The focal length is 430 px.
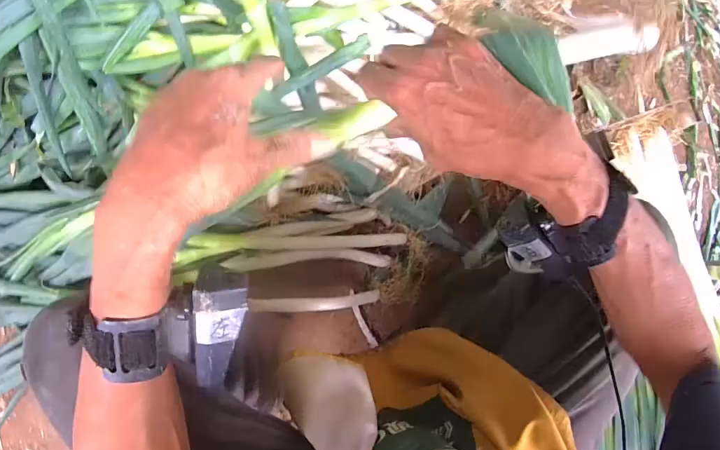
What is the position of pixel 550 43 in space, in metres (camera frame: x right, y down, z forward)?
(0.151, -0.135, 0.283)

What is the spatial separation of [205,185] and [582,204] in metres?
0.217

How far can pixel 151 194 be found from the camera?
178mm

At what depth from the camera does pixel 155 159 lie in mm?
187

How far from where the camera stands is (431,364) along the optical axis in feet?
1.553

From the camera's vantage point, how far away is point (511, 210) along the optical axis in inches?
11.97

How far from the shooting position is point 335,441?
35.9cm

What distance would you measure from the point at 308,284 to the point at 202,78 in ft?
1.759

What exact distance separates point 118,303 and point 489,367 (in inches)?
14.26

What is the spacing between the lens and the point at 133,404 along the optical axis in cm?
19.2

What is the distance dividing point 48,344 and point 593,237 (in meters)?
0.360

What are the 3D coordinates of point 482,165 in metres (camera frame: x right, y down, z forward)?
(0.077, -0.037, 0.257)

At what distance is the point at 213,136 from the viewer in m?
0.200

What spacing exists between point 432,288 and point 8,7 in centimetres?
74.2

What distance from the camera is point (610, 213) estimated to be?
9.71 inches

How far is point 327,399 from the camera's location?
0.387m

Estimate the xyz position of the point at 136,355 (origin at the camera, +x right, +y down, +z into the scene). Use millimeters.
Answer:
(-108, 64, 185)
